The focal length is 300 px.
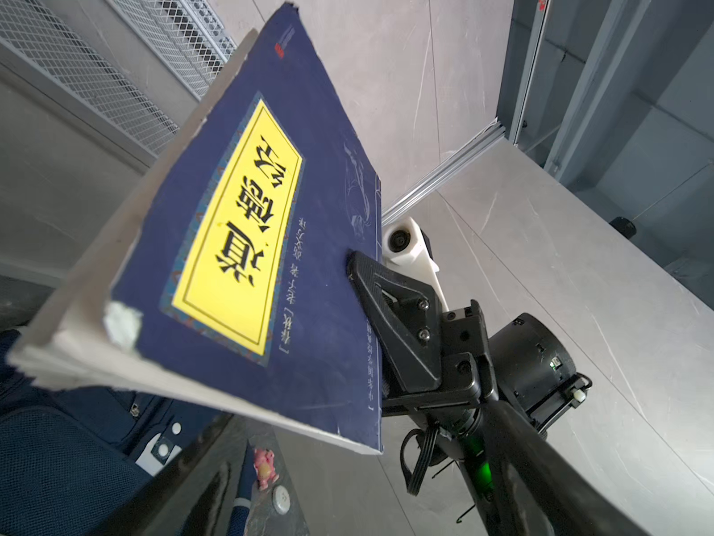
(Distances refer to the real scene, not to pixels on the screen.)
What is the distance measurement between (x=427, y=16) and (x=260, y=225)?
59.3cm

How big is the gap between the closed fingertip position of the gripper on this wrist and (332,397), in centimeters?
2.3

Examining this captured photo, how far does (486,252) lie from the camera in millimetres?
790

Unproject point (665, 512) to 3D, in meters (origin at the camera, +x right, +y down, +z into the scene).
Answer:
(0.559, 0.414, 0.543)

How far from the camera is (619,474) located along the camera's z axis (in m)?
0.578

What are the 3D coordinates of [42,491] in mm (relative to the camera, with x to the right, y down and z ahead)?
(-281, 186, 284)

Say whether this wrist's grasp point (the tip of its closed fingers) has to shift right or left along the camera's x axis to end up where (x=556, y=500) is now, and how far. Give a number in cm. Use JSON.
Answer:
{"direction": "right", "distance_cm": 3.4}

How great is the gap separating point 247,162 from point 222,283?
0.146 feet

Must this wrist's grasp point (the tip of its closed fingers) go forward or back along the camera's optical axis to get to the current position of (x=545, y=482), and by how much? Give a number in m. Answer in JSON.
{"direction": "back", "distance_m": 0.038}

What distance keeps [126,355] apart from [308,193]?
9.5 centimetres

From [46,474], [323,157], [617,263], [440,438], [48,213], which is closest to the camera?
[323,157]

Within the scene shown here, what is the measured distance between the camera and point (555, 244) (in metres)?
0.741

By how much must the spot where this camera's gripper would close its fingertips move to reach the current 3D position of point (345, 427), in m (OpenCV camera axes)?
(-0.007, 0.010, 0.021)

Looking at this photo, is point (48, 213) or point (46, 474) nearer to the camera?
point (46, 474)

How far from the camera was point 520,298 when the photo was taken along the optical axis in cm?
72.9

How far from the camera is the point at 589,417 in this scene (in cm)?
61.8

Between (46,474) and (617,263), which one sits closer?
(46,474)

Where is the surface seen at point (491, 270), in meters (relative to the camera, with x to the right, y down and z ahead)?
(0.351, 0.006, 0.771)

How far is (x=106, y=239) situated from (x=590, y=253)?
896 mm

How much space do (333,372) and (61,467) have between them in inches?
14.16

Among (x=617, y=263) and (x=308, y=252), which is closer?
(x=308, y=252)

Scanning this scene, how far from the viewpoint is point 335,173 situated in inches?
6.73

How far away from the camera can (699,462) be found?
21.56 inches

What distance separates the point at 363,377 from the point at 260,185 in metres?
0.089

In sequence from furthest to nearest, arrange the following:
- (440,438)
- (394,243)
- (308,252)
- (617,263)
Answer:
(617,263) → (394,243) → (440,438) → (308,252)

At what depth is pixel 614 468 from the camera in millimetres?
583

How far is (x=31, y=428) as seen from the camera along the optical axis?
0.301m
